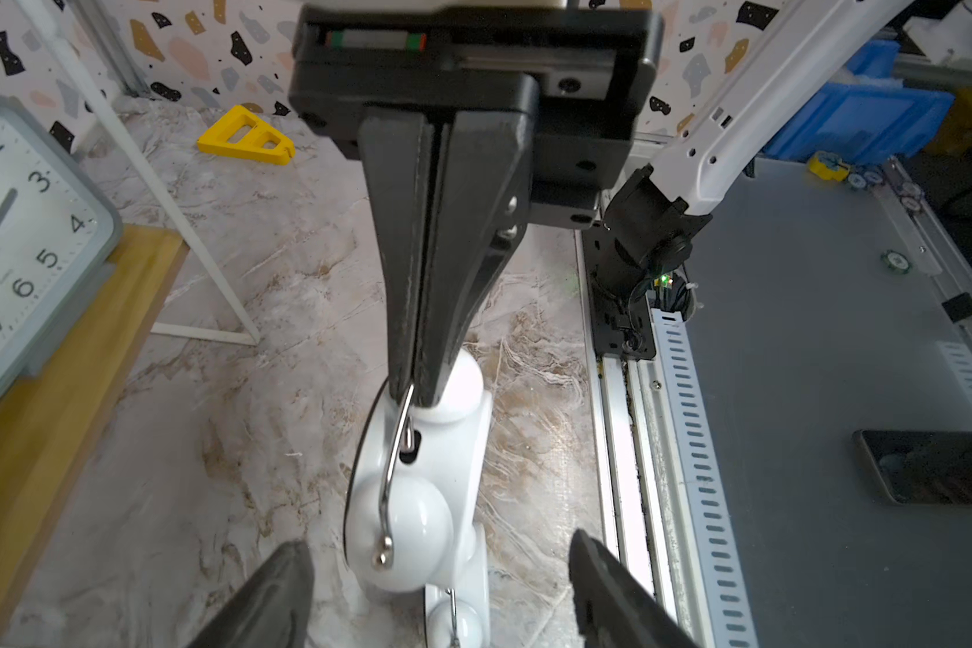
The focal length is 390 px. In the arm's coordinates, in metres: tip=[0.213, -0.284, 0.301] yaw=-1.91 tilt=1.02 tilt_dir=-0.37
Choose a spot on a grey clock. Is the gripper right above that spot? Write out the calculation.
Grey clock: at (7, 227)
Where the gripper would land: (436, 567)
Error right in the picture: about -0.242 m
Error up in the picture: about 0.159 m
Picture right, in the arm's axes = (cos(yaw), sin(yaw)) = (cos(-1.91), sin(-1.91)) = (-0.333, -0.943)
Picture up, in the arm's axes = (-sin(yaw), cos(yaw)) = (0.943, -0.333)
Move = error right * picture right + error up * picture up = -0.242 * (-0.333, -0.943) + 0.159 * (0.943, -0.333) = (0.231, 0.175) m
Target = tip + move = (0.213, -0.284) + (0.231, 0.175) = (0.444, -0.109) m
Length of the move = sqrt(0.231^2 + 0.175^2) = 0.290 m
Lined up (within 0.02 m)? 0.290 >= 0.02, so no
